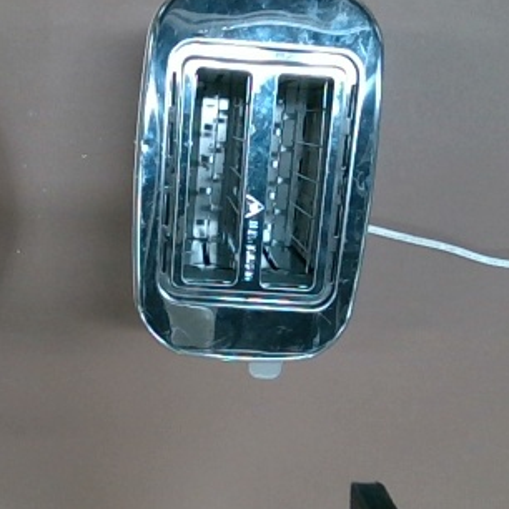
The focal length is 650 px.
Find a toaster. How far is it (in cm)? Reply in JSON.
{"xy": [260, 85], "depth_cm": 40.6}
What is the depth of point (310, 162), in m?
0.474
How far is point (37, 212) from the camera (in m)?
0.600
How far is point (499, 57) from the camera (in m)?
0.574
